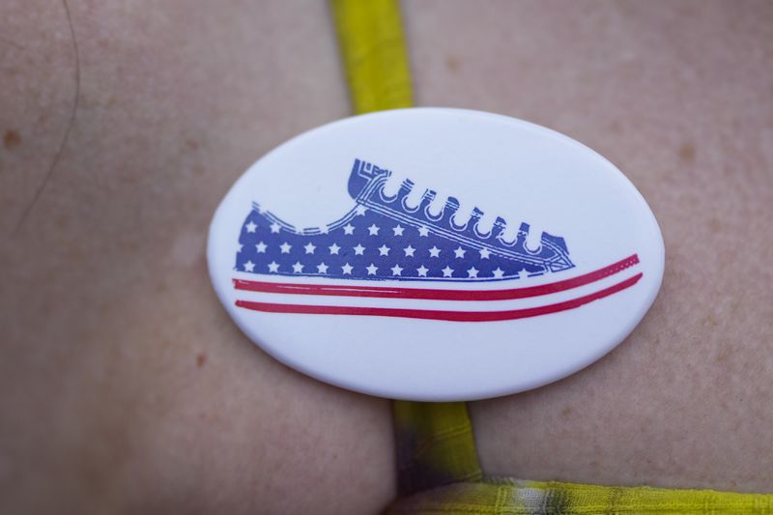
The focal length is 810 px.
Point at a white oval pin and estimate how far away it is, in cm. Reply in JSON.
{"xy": [436, 255], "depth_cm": 12.4}
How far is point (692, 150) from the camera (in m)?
0.133
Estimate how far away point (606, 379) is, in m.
0.122
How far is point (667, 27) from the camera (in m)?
0.141
